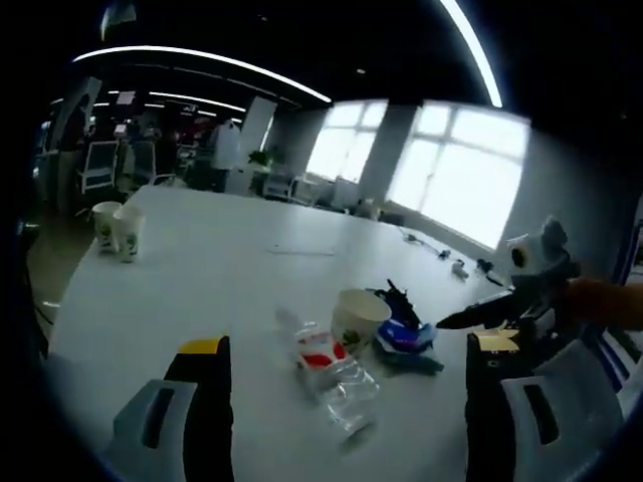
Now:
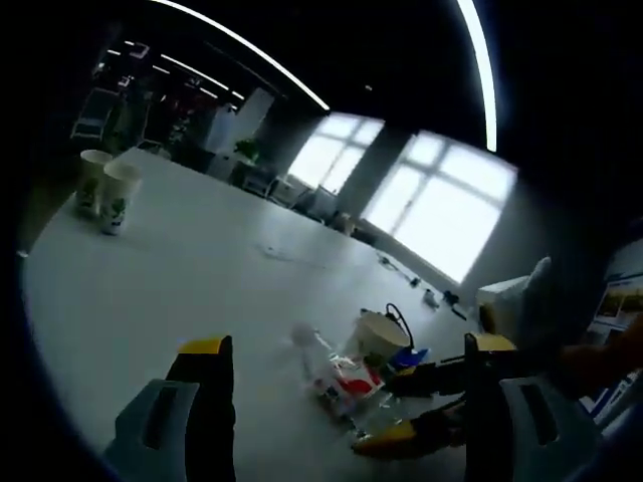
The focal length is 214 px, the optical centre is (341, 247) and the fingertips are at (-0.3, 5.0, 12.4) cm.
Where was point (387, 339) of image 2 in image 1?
[360, 316]
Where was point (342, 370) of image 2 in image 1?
[307, 346]
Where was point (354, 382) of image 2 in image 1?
[317, 357]
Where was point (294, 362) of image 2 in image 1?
[281, 345]
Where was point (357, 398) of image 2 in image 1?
[324, 373]
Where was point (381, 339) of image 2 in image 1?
[354, 316]
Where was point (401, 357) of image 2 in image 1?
[401, 334]
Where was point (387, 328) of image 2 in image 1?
[366, 305]
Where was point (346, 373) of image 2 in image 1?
[311, 349]
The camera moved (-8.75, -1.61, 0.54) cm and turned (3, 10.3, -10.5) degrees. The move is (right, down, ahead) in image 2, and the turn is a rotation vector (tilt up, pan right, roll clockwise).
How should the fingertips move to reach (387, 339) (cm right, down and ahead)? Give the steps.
In image 1: (360, 316)
Lens distortion: small
With the camera's turn undone = (360, 316) rotated by (-3, -10.3, 10.5) degrees = (307, 328)
Disparity in x = 307 - 387 = -80 px
Pixels from centre = 307 - 341 = -34 px
Depth = (focal length * move right - pixels from centre * move ahead) / disparity = (214 * (-8.75) - (-34) * 0.54) / (-80) = (-1872.5 - (-18.36)) / (-80) = -1854.14 / (-80) = 23.2 cm
Right of the camera ~ 5.4 cm
Down from the camera ~ 10.9 cm
From the fingertips = (right, down, depth) - fingertips = (5.4, 10.9, 23.2) - (-0.3, 5.0, 12.4) = (5.7, 5.9, 10.8) cm
Would the fingertips close on that exact spot? no
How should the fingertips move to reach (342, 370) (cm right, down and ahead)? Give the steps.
In image 1: (307, 346)
Lens distortion: large, but it mostly cancels out here
With the camera's turn undone = (307, 346) rotated by (-3, -10.3, 10.5) degrees = (244, 354)
Disparity in x = 244 - 342 = -98 px
Pixels from centre = 244 - 341 = -97 px
Depth = (focal length * move right - pixels from centre * move ahead) / disparity = (214 * (-8.75) - (-97) * 0.54) / (-98) = (-1872.5 - (-52.38)) / (-98) = -1820.12 / (-98) = 18.6 cm
Right of the camera ~ 0.1 cm
Down from the camera ~ 12.1 cm
From the fingertips = (right, down, depth) - fingertips = (0.1, 12.1, 18.6) - (-0.3, 5.0, 12.4) = (0.4, 7.1, 6.2) cm
Would the fingertips close on that exact spot? no
